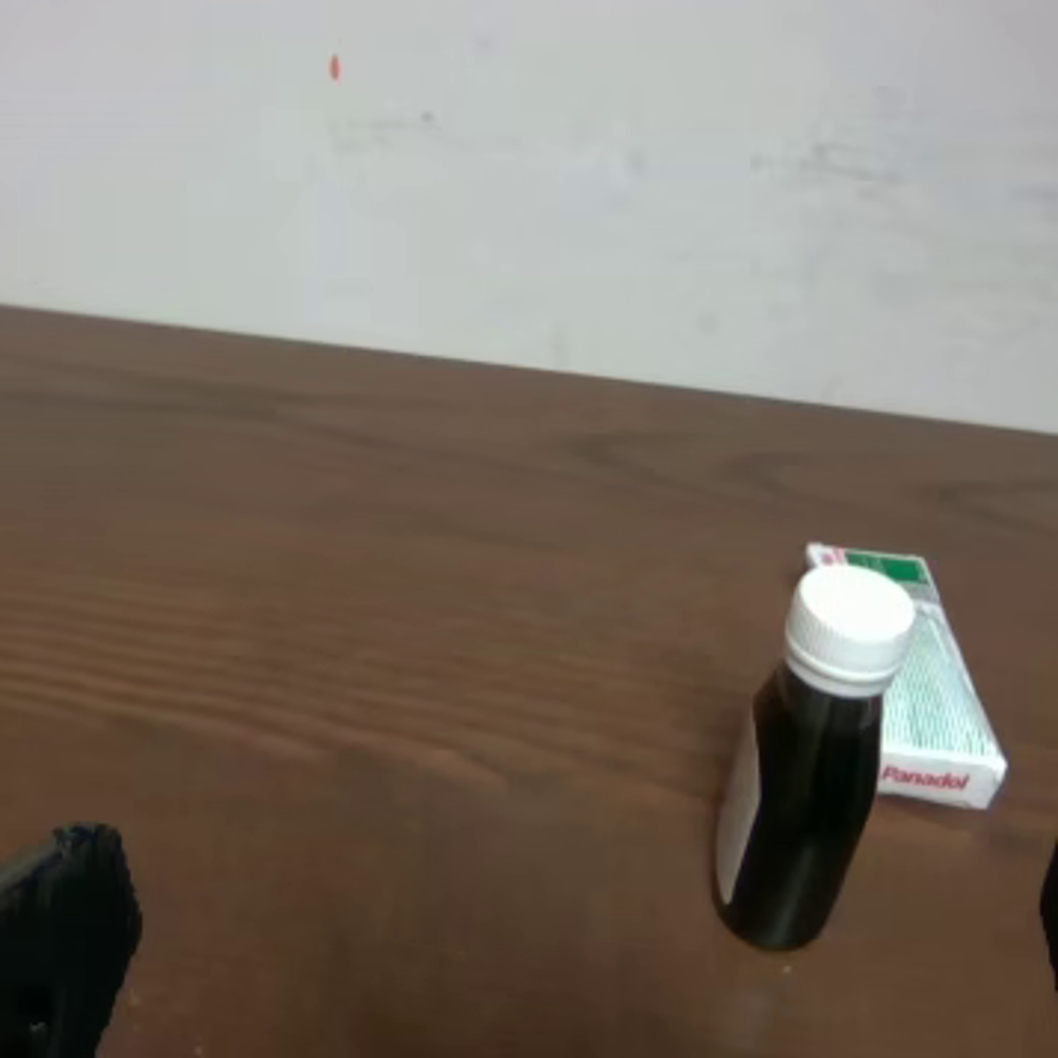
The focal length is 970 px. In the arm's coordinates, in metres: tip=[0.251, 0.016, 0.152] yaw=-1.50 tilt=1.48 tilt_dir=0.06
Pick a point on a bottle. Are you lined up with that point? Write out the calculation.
Bottle: pixel (801, 792)
Spot straight below the gripper: below the image
Offset right in the image: about 0.072 m
Offset up in the image: about 0.112 m
Image right, in the arm's axes = (cos(yaw), sin(yaw)) = (cos(-1.50), sin(-1.50)) = (0.071, -0.997)
Image up, in the arm's axes = (-sin(yaw), cos(yaw)) = (0.997, 0.071)
Move = offset right * image right + offset up * image up = 0.072 * (0.071, -0.997) + 0.112 * (0.997, 0.071) = (0.117, -0.064) m
Goal = tip + move = (0.251, 0.016) + (0.117, -0.064) = (0.368, -0.048) m
Length of the move = sqrt(0.117^2 + (-0.064)^2) = 0.133 m
Lined up (within 0.02 m)? 0.133 >= 0.02, so no
